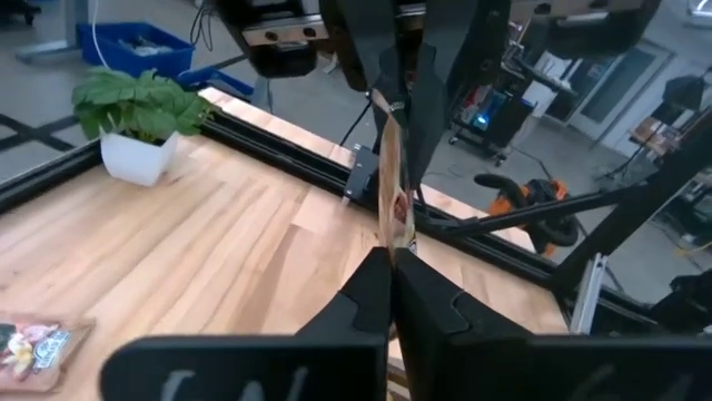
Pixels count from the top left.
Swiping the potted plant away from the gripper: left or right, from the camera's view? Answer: Left
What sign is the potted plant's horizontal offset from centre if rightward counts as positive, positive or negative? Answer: Negative
